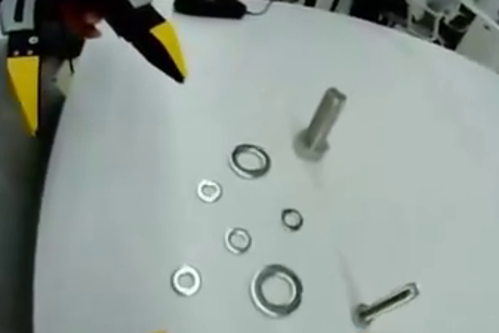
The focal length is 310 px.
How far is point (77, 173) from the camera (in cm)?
22.1
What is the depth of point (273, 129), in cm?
29.0
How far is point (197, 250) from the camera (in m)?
0.21
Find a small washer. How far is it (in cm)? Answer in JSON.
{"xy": [245, 151], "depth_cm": 26.6}
